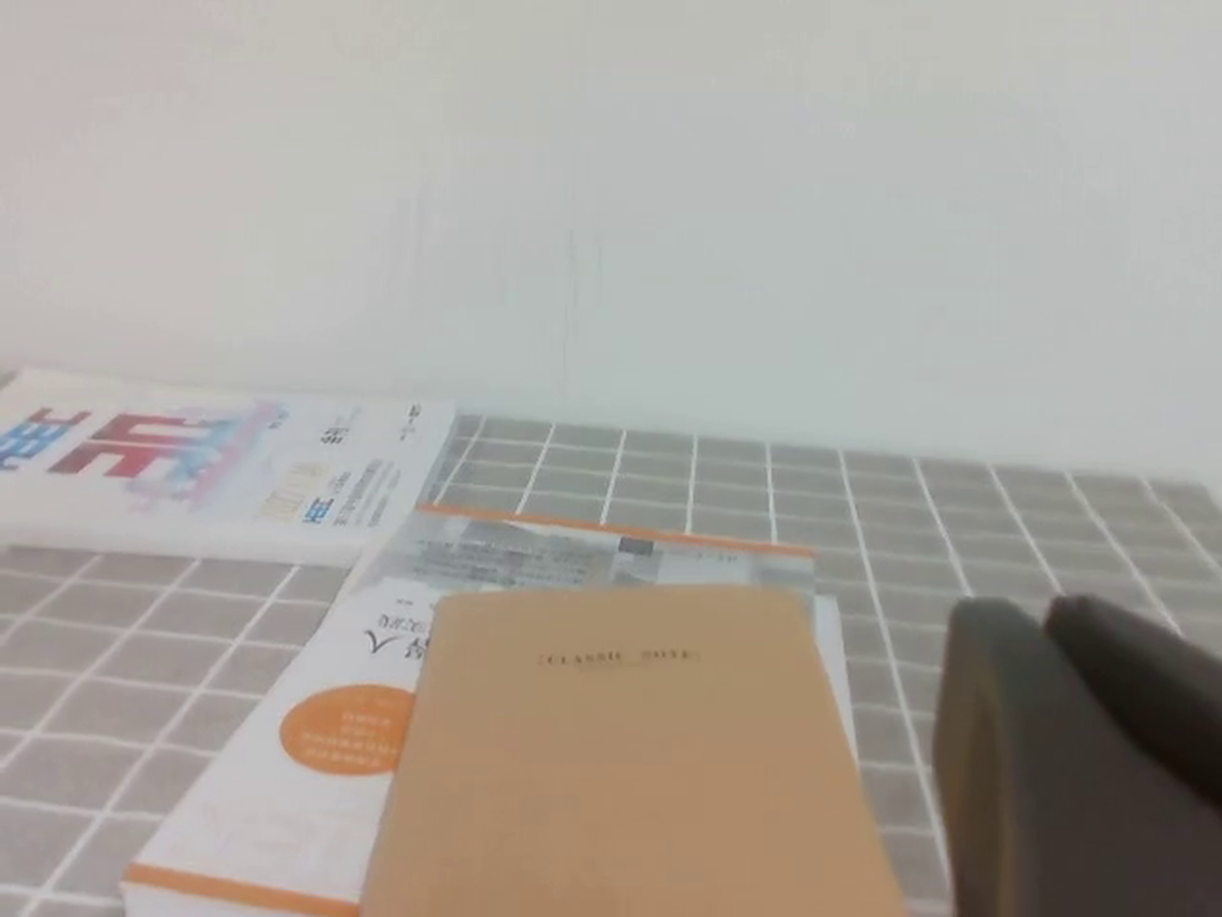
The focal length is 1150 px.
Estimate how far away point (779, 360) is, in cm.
66.9
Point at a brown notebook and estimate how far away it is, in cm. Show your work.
Pixel: (625, 753)
Edges: (405, 751), (848, 751)
Size in pixels = 848 - 405 = 443 px
Physical size ≈ 13.6 cm
Distance = focal length × physical size / size in pixels = 1150 × 13.6 / 443 = 35.3 cm
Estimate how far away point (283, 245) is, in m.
0.680
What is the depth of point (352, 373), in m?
0.712
